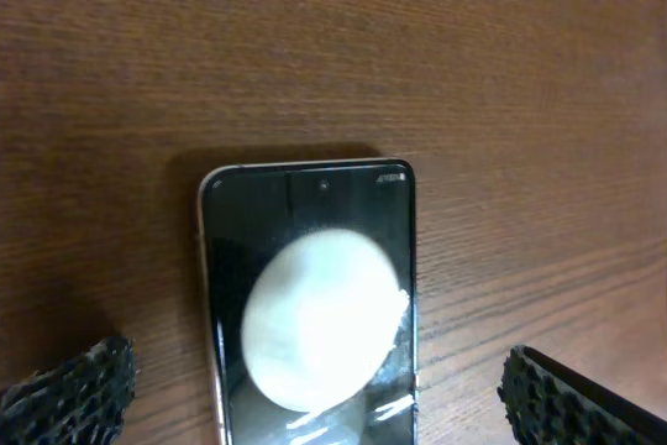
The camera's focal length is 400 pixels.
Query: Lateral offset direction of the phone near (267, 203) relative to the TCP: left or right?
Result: Pretty sure it's left.
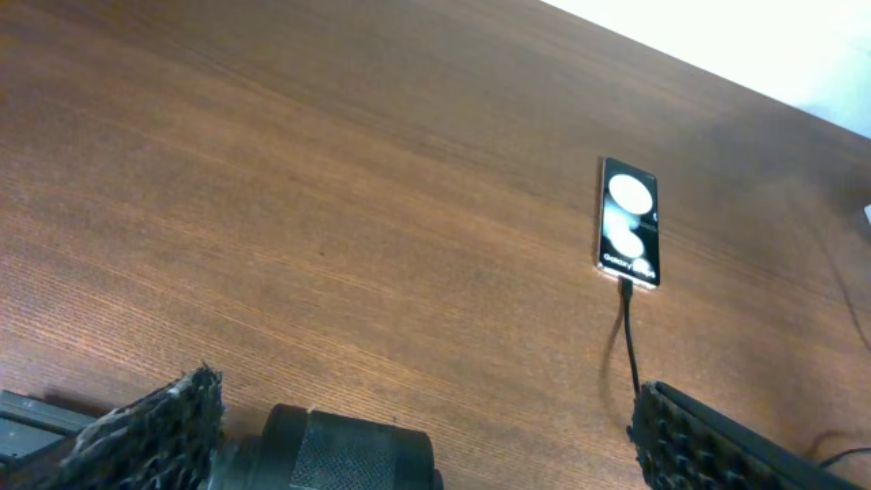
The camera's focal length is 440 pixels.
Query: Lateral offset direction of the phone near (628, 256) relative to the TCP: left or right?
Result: Pretty sure it's right.
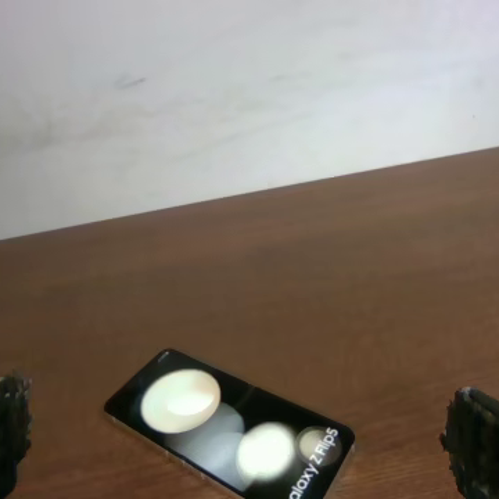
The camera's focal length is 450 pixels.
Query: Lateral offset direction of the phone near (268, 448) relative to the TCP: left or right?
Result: Pretty sure it's right.
